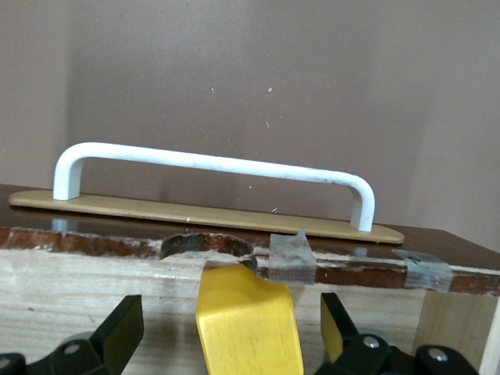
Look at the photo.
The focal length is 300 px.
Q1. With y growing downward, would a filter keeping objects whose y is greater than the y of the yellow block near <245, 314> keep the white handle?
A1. no

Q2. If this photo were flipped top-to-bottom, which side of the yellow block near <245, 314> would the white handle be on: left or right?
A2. left

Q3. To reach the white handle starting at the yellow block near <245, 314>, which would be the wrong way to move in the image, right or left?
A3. right

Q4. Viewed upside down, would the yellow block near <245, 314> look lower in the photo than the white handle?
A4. no

